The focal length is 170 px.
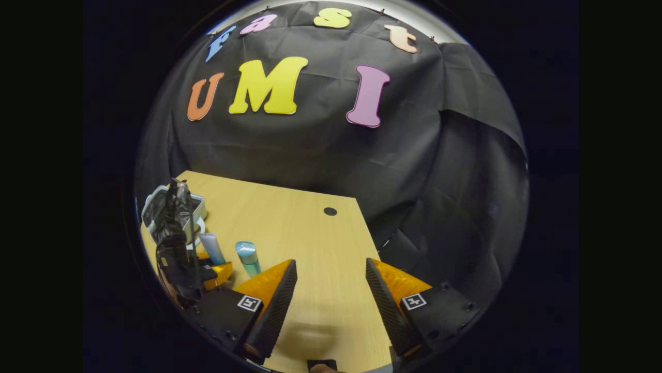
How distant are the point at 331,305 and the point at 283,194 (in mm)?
558

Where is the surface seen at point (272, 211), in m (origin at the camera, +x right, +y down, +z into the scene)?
(-0.205, 0.039, 0.615)

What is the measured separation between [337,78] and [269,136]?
406 mm

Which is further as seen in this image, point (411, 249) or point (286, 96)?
point (411, 249)

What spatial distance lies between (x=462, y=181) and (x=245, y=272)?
987 mm

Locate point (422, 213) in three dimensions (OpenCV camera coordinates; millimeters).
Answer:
(550, 73, 864)

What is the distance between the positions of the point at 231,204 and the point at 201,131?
1.675ft

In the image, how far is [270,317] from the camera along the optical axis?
66 mm

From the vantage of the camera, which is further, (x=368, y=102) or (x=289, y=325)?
(x=368, y=102)

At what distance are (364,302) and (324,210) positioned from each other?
0.43 m

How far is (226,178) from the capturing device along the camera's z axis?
2.626ft

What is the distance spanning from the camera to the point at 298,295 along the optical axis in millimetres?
335

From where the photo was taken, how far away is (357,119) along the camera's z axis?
0.62 metres

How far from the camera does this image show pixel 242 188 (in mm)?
725

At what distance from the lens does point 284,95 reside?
549mm

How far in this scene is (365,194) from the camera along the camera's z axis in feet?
2.80

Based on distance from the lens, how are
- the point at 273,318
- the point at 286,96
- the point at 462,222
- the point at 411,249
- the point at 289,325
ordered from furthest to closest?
the point at 411,249
the point at 462,222
the point at 286,96
the point at 289,325
the point at 273,318

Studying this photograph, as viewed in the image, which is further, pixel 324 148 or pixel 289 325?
pixel 324 148

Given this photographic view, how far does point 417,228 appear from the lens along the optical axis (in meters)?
0.89

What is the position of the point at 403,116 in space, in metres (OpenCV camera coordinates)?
(0.366, -0.468, 0.662)

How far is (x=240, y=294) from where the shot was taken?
0.238 ft

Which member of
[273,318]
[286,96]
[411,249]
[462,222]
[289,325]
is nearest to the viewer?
[273,318]

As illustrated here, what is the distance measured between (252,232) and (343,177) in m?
0.49
